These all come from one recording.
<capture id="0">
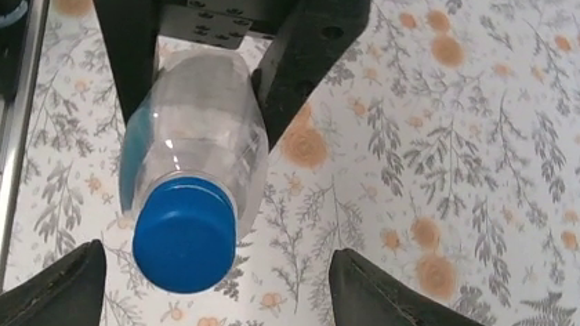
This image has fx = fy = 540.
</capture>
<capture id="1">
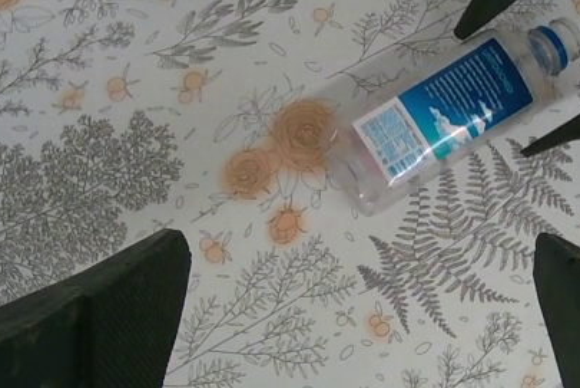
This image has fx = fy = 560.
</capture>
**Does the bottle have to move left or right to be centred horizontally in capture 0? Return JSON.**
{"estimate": "right"}

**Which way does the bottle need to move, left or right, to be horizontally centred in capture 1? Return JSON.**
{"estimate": "left"}

